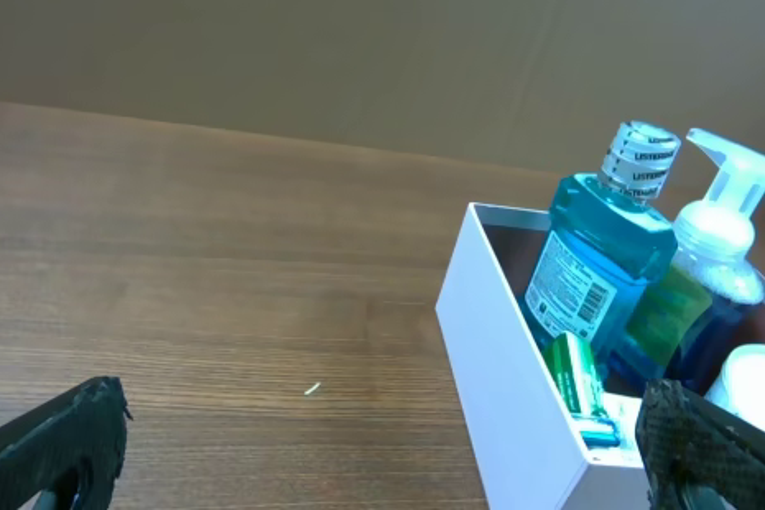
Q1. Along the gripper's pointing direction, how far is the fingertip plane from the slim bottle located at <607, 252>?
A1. 7.2 inches more.

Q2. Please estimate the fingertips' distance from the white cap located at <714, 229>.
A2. The white cap located at <714, 229> is 11.6 inches away.

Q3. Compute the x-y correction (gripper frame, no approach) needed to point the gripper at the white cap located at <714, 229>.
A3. To line the gripper up with the white cap located at <714, 229> in its own frame, it should move 7.7 inches to the right and 2.9 inches down.

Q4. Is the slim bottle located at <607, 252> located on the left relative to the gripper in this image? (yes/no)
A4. no

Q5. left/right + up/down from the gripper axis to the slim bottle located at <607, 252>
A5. To line the gripper up with the slim bottle located at <607, 252> in its own frame, it should move 4.8 inches to the right and 2.9 inches down.

